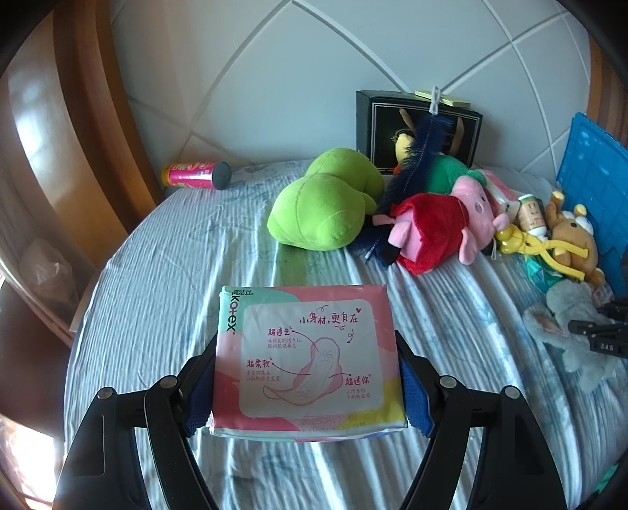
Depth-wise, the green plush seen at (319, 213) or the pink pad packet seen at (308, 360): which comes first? The pink pad packet.
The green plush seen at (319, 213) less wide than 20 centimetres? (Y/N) Y.
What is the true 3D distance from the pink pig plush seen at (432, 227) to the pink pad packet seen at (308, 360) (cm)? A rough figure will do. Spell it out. Twenty-five centimetres.
